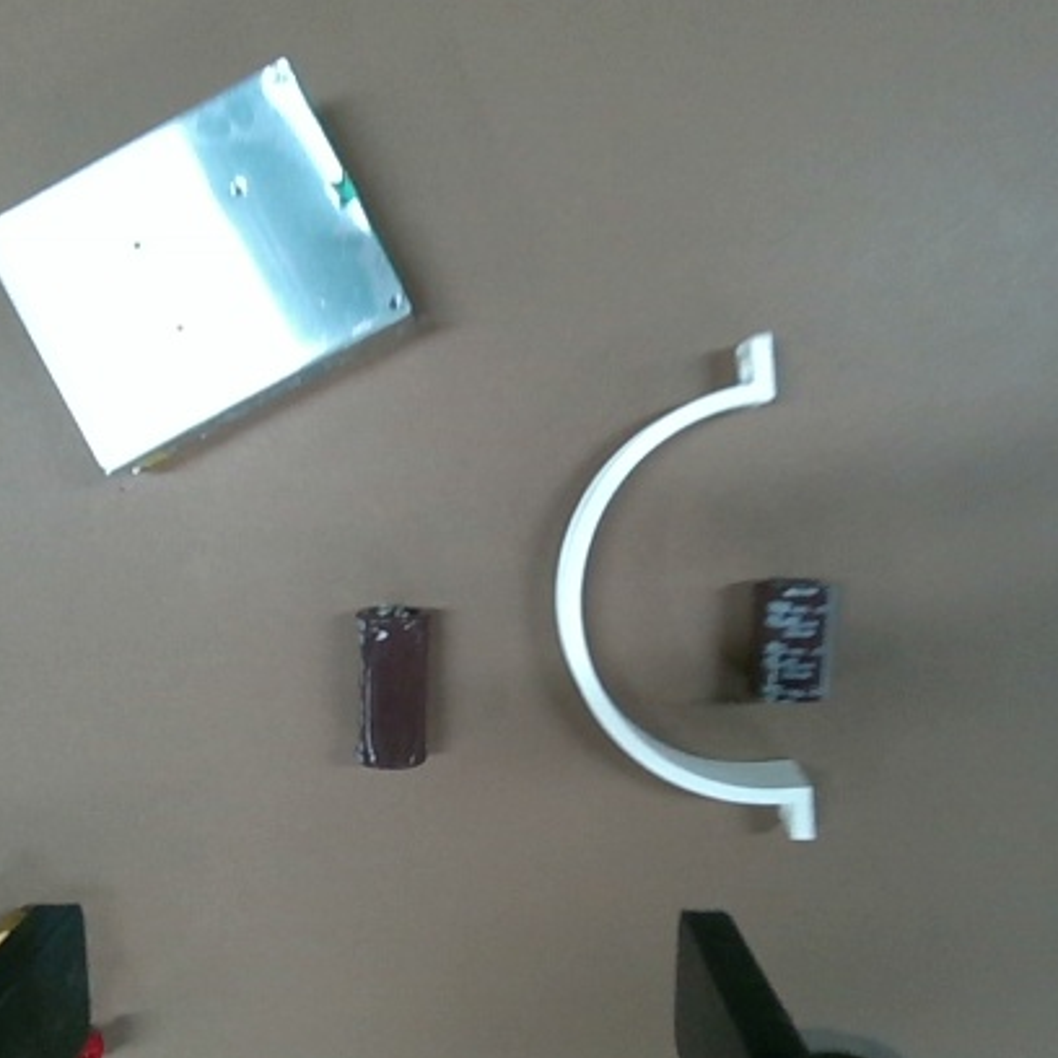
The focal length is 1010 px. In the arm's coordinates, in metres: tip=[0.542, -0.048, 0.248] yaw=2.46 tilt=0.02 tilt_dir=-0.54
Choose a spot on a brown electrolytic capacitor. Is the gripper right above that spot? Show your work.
Brown electrolytic capacitor: at (392, 631)
Going straight down, the gripper lands at: (433, 677)
Gap right in the image ≈ -0.015 m
Gap up in the image ≈ 0.023 m
Image right, in the arm's axes = (cos(yaw), sin(yaw)) = (cos(2.46), sin(2.46)) = (-0.777, 0.630)
Image up, in the arm's axes = (-sin(yaw), cos(yaw)) = (-0.630, -0.777)
Move = gap right × image right + gap up × image up = -0.015 × (-0.777, 0.630) + 0.023 × (-0.630, -0.777) = (-0.003, -0.027) m
Target = tip + move = (0.542, -0.048) + (-0.003, -0.027) = (0.539, -0.075) m
Length of the move = √((-0.003)² + (-0.027)²) = 0.027 m
Lined up (within 0.02 m)? 0.027 ≥ 0.02, so no
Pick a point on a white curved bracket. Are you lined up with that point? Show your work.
White curved bracket: at (774, 781)
Going straight down, the gripper lands at: (433, 677)
Gap right in the image ≈ 0.137 m
Gap up in the image ≈ -0.042 m
Image right, in the arm's axes = (cos(yaw), sin(yaw)) = (cos(2.46), sin(2.46)) = (-0.777, 0.630)
Image up, in the arm's axes = (-sin(yaw), cos(yaw)) = (-0.630, -0.777)
Move = gap right × image right + gap up × image up = 0.137 × (-0.777, 0.630) + (-0.042) × (-0.630, -0.777) = (-0.080, 0.119) m
Target = tip + move = (0.542, -0.048) + (-0.080, 0.119) = (0.462, 0.071) m
Length of the move = √((-0.080)² + 0.119²) = 0.143 m
Lined up (within 0.02 m)? 0.143 ≥ 0.02, so no
